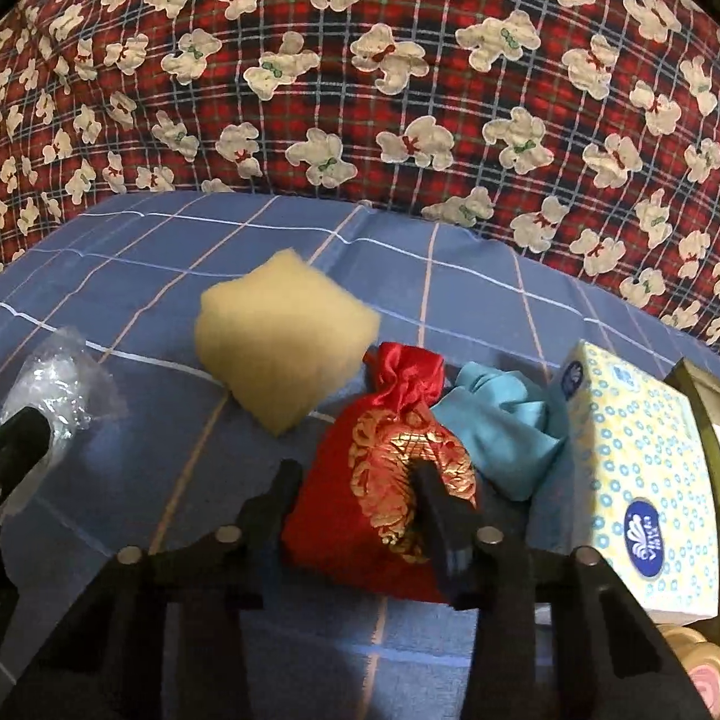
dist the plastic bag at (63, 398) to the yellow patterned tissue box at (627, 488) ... 20 cm
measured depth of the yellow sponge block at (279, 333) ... 13 cm
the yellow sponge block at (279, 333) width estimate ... 7 cm
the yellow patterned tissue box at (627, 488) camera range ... 9 cm
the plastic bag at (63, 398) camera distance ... 9 cm
